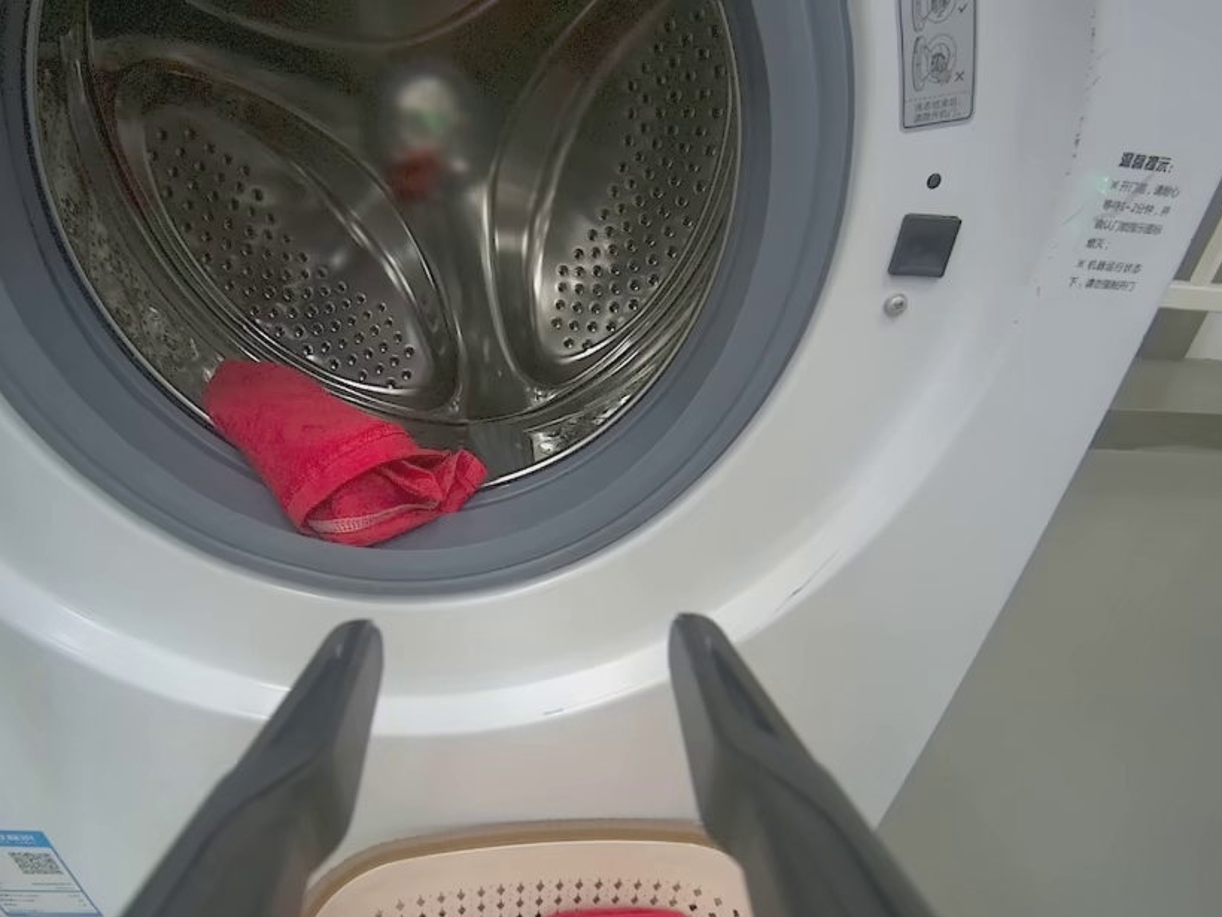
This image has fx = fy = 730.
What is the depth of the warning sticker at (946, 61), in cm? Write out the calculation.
Real size ≈ 2.5 cm
Opposite edges: (900, 65), (976, 60)
Apparent size = √((976 − 900)² + (65 − 60)²) = 76 px
Distance = focal length × real size ÷ apparent size = 730 × 2.5 ÷ 76 = 24.0 cm
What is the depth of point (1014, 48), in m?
0.225
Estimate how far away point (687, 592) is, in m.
0.353
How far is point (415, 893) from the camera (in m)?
0.429
